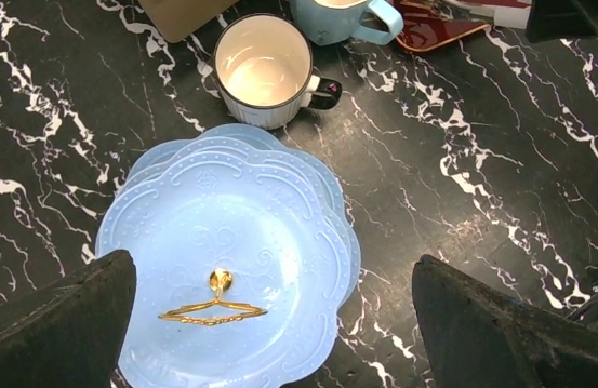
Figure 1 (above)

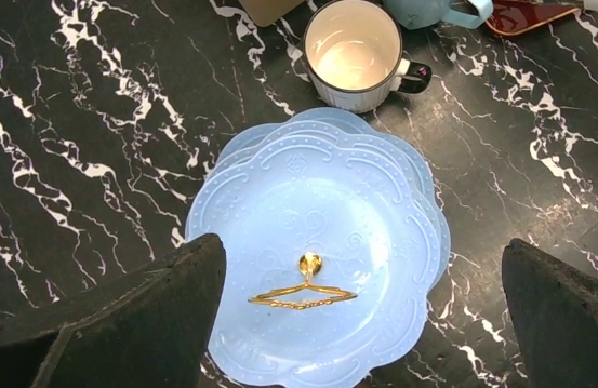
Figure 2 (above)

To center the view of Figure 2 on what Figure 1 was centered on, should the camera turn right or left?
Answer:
right
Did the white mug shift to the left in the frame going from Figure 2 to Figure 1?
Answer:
yes
